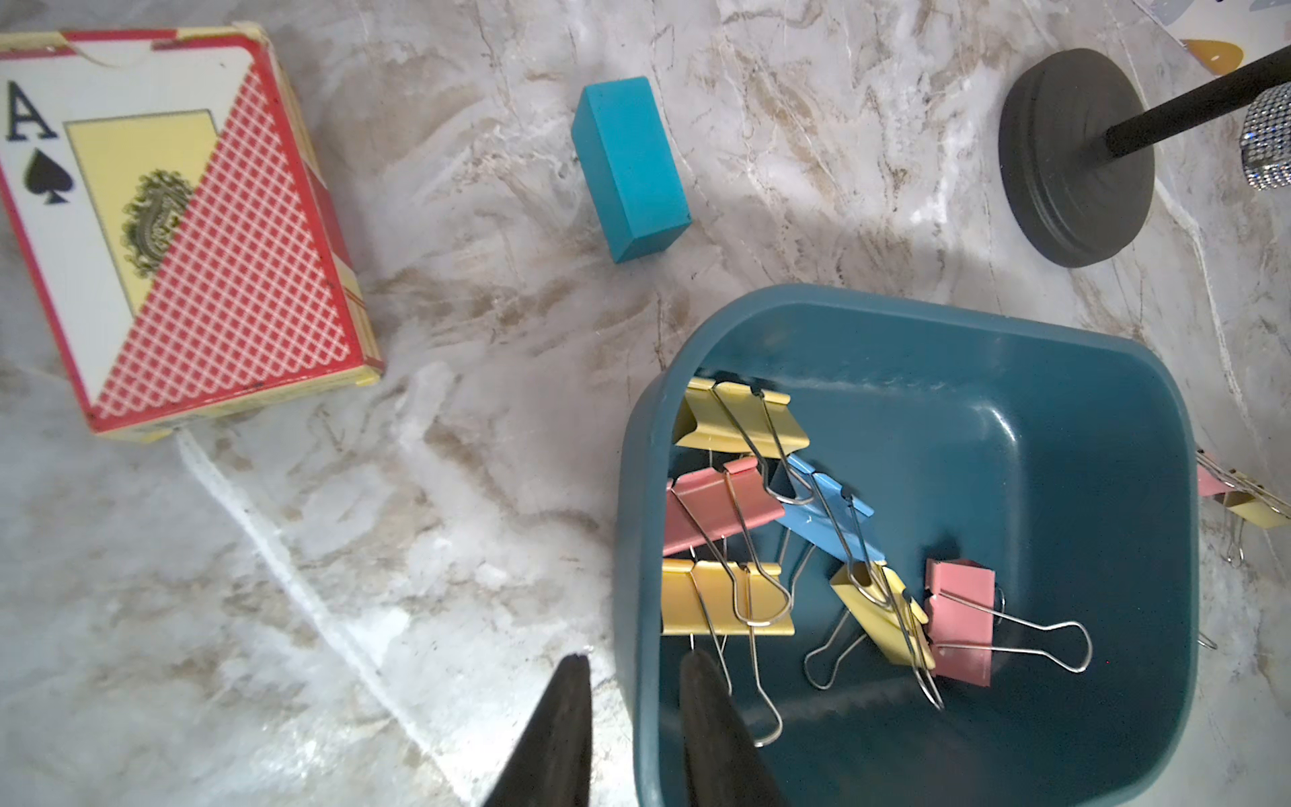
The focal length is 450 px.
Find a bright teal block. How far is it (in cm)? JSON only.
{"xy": [629, 168], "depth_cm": 15.6}
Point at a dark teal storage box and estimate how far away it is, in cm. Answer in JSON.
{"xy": [1049, 489], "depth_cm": 22.9}
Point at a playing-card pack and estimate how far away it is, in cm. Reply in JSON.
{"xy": [174, 230], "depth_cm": 12.0}
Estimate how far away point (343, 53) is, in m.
0.150
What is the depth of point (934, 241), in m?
0.236
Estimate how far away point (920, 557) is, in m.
0.221
